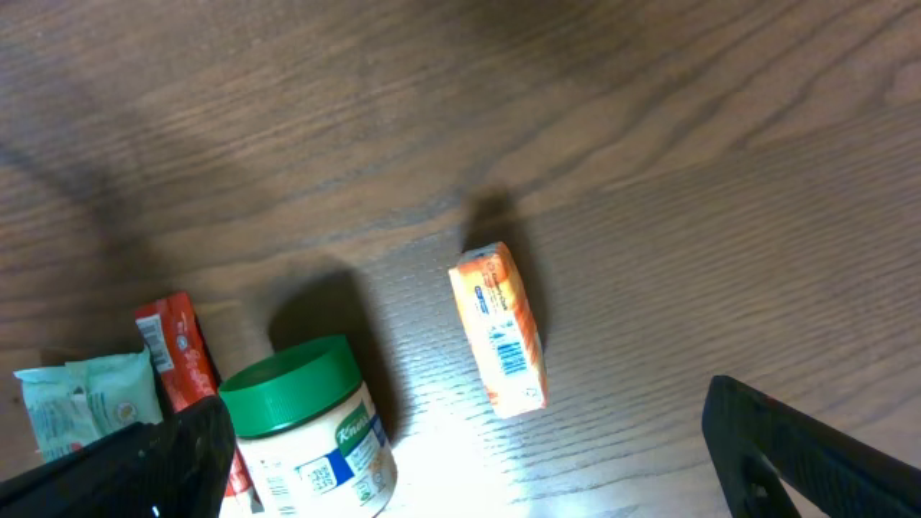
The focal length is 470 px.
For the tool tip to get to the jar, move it 0.07 meters left, 0.09 meters down and 0.08 meters forward.
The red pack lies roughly 0.24 meters from the fingertips.
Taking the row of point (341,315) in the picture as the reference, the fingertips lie below it.
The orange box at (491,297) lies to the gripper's right.
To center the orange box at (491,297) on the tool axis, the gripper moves 0.01 meters right and 0.03 meters down.
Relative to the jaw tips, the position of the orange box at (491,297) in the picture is higher.
